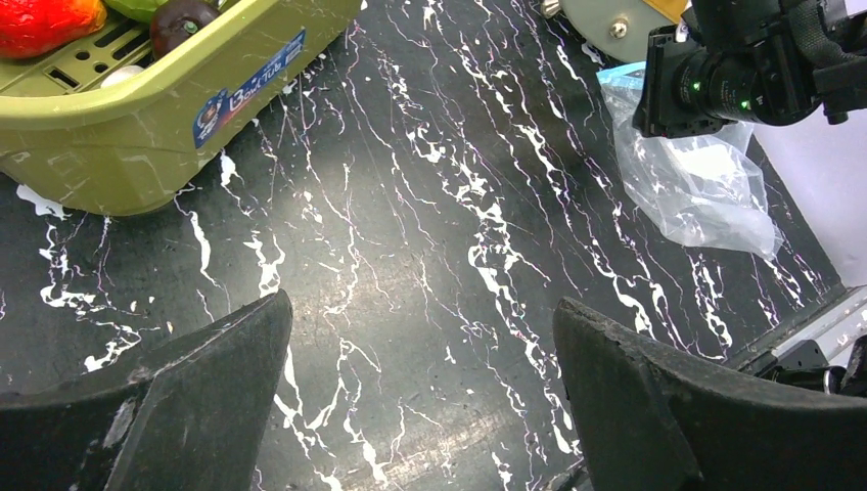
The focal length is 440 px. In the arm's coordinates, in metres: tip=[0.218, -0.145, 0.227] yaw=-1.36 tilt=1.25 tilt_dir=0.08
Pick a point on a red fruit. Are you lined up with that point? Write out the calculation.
Red fruit: at (40, 23)
Spot straight below the gripper: (321, 365)
Gap right in the image ≈ -0.212 m
Gap up in the image ≈ 0.209 m
Image right, in the arm's axes = (cos(yaw), sin(yaw)) = (cos(-1.36), sin(-1.36)) = (0.209, -0.978)
Image up, in the arm's axes = (-sin(yaw), cos(yaw)) = (0.978, 0.209)
Move = gap right × image right + gap up × image up = -0.212 × (0.209, -0.978) + 0.209 × (0.978, 0.209) = (0.160, 0.251) m
Target = tip + move = (0.218, -0.145) + (0.160, 0.251) = (0.378, 0.106) m
Length of the move = √(0.160² + 0.251²) = 0.298 m
Lined up (within 0.02 m)? 0.298 ≥ 0.02, so no
